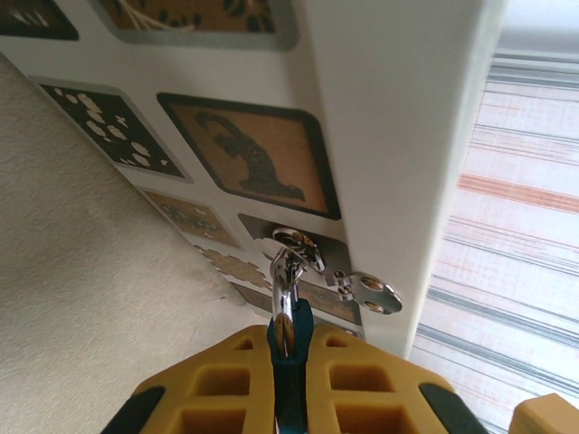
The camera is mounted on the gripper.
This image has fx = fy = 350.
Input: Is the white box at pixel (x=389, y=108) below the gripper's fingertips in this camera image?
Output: no
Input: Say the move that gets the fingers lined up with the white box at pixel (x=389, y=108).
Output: 1.1 cm to the right / 6.5 cm up
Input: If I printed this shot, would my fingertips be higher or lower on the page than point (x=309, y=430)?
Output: higher
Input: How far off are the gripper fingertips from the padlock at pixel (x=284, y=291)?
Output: around 2.2 cm
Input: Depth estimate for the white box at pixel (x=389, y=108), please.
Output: around 4.1 cm
